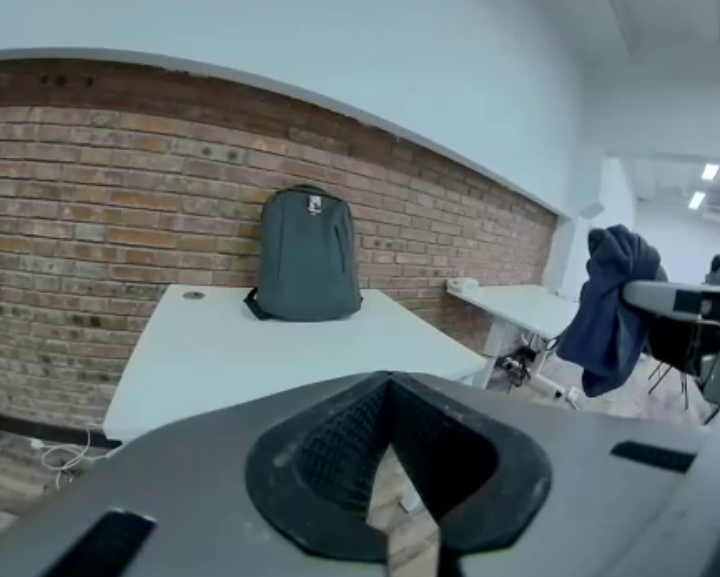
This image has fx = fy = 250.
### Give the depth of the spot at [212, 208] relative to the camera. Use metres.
Somewhere near 0.729 metres.

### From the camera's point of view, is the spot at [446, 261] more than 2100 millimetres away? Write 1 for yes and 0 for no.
0

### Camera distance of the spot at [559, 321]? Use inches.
About 39.5 inches from the camera.

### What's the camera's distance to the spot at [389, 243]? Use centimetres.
I'd estimate 108.5 centimetres.

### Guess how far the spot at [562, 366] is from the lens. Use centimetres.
Depth: 205.9 centimetres.

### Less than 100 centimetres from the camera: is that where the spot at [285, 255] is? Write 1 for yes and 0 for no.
1

